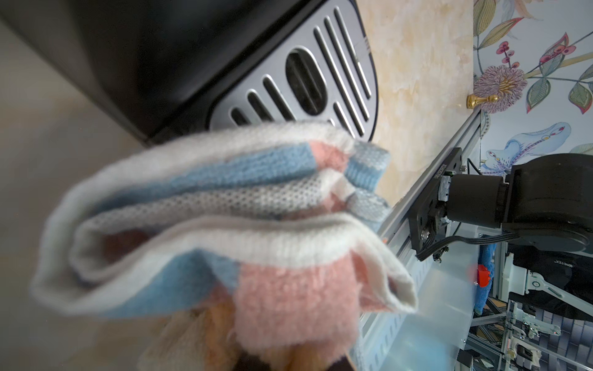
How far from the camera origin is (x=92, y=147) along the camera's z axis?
0.07 metres

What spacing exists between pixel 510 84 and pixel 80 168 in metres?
0.66

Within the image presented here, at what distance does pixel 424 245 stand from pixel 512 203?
97 millimetres

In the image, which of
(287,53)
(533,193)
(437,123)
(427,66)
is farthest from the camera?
(437,123)

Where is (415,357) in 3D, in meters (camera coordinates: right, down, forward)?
(0.175, 0.236, 0.314)

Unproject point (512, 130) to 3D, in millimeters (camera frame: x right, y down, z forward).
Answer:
(471, -113, 459)

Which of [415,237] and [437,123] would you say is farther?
[437,123]

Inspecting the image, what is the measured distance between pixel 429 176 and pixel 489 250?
59.6 centimetres

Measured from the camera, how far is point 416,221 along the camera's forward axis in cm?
24.7

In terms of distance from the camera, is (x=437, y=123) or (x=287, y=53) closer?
(x=287, y=53)

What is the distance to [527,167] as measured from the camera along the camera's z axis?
0.753 ft

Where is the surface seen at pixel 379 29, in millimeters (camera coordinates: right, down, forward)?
(69, -122, 172)

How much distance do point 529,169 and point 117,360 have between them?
0.36m

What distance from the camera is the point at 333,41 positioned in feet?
0.38

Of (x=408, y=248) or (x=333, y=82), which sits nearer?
(x=333, y=82)

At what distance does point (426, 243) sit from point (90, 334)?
0.30 metres

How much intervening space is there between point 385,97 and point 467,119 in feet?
1.07

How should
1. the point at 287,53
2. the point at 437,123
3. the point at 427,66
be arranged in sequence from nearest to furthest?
1. the point at 287,53
2. the point at 427,66
3. the point at 437,123

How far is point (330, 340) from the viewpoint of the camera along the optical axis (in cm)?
5.7

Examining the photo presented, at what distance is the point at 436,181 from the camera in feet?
0.92

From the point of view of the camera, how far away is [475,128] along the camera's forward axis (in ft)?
1.49

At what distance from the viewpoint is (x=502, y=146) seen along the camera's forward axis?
1.581 feet

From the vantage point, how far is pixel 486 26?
0.42 metres
